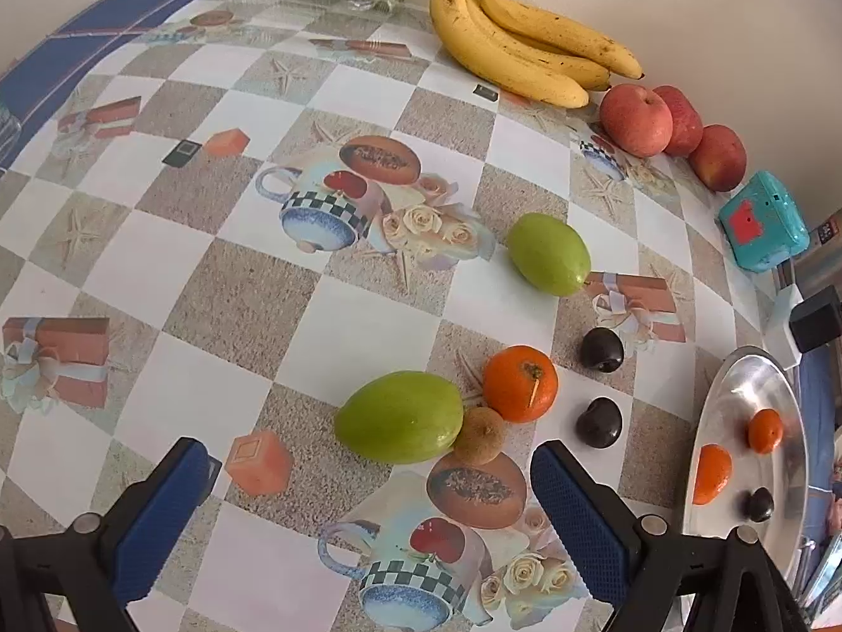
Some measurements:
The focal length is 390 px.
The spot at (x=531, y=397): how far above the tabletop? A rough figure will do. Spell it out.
Three centimetres

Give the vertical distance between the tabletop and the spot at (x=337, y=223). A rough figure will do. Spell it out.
Zero centimetres

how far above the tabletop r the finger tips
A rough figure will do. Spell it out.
Five centimetres

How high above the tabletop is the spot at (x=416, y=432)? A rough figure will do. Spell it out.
Three centimetres

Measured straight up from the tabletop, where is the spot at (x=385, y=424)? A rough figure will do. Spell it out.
Three centimetres

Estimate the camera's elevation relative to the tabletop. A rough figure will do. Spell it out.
Eighteen centimetres

